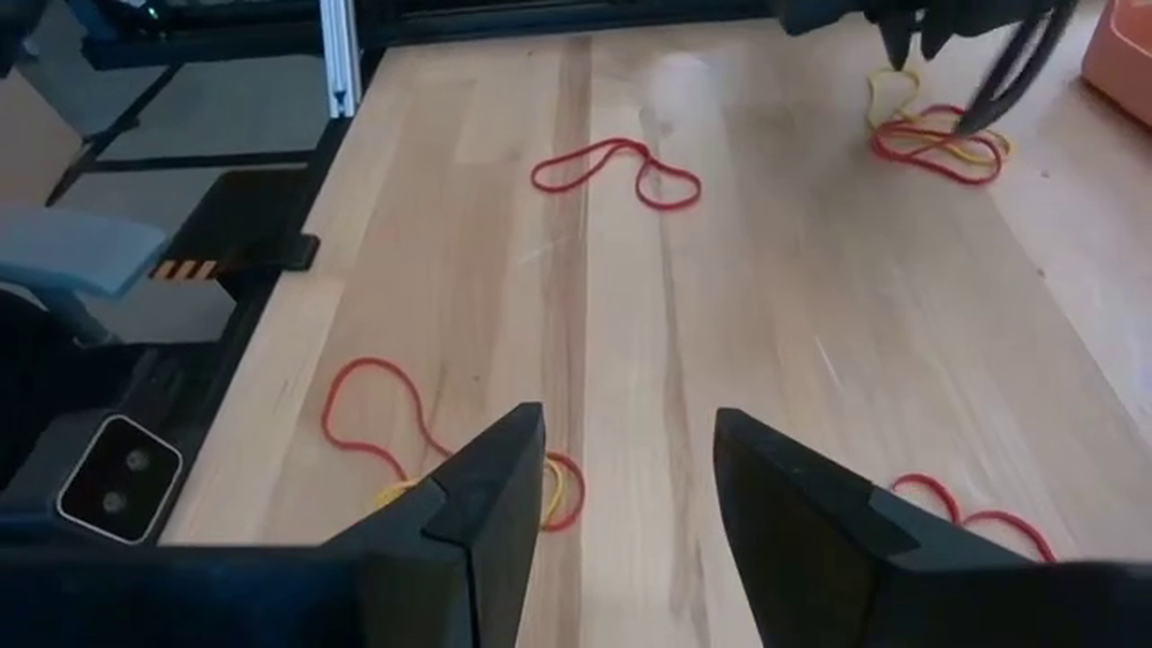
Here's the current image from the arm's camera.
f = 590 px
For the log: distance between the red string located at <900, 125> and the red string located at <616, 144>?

18.9 centimetres

